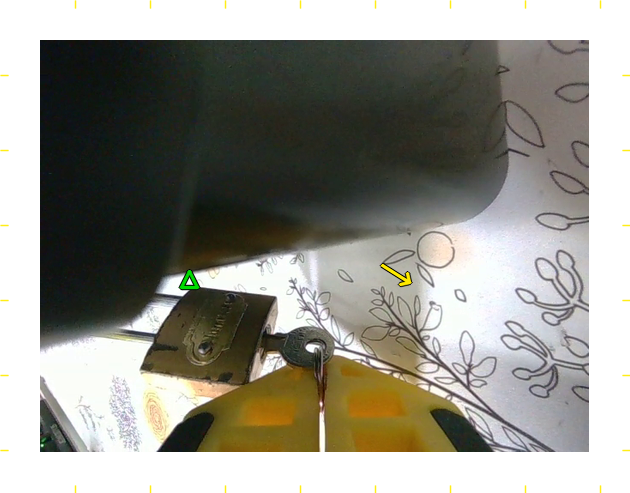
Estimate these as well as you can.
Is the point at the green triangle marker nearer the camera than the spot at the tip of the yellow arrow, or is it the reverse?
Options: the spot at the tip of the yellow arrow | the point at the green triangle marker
the spot at the tip of the yellow arrow

